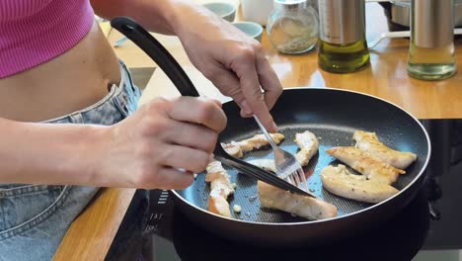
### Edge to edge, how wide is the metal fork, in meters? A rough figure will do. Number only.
0.02

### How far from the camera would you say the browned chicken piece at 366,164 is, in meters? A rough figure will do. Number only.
1.02

